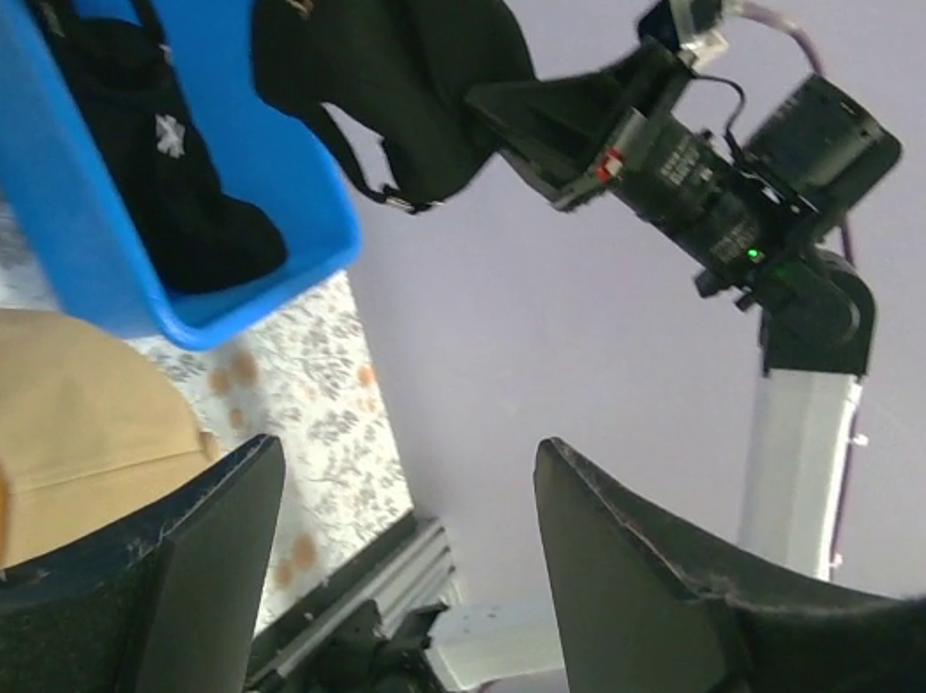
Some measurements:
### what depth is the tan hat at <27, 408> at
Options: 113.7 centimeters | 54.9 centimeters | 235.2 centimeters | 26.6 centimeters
26.6 centimeters

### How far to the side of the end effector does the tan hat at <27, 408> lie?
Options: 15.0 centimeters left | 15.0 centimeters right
15.0 centimeters left

